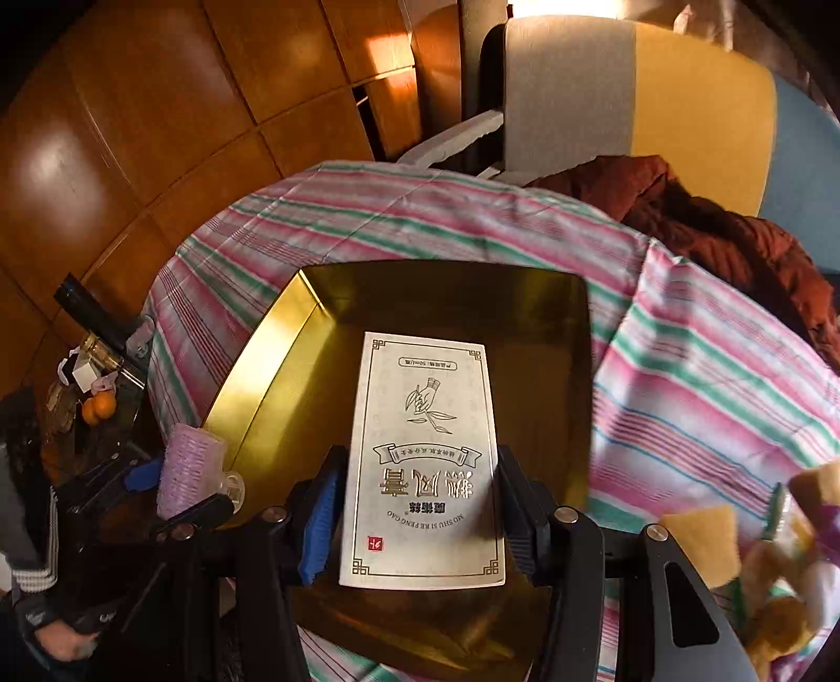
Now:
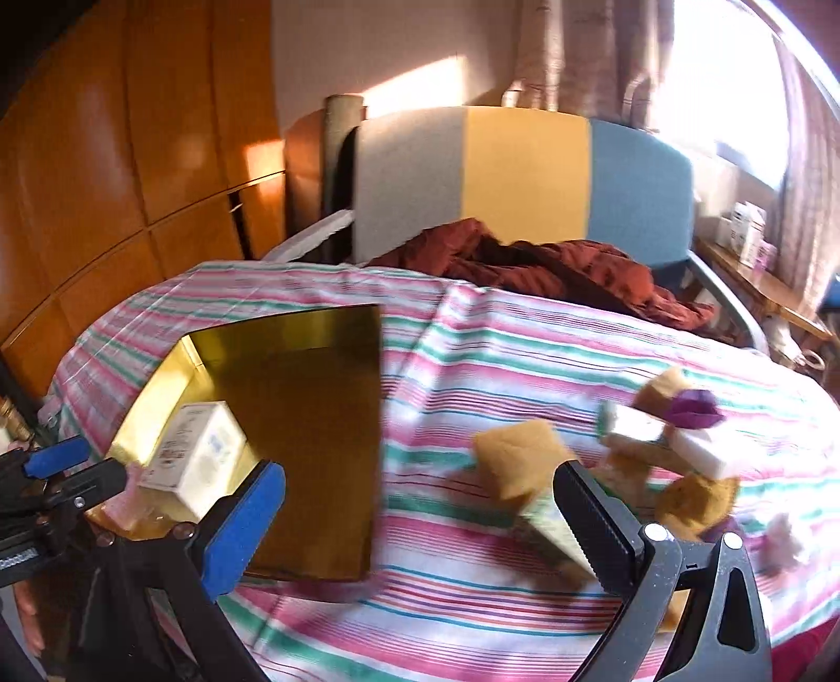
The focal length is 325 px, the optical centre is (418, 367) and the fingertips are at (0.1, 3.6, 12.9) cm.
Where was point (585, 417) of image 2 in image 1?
[756, 490]
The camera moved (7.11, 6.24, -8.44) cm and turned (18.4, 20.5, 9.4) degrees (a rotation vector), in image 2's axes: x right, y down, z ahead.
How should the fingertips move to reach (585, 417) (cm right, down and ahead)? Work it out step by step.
Match in image 1: (756, 490)
Lens distortion: too large to triangulate
Estimated depth ≈ 27.8 cm
Right of the camera ≈ 15.9 cm
Down from the camera ≈ 4.8 cm
Offset = (right, down, depth) − fingertips = (15.9, 4.8, 27.8) − (0.1, 3.6, 12.9) = (15.8, 1.2, 14.9) cm
Between the fingers? no
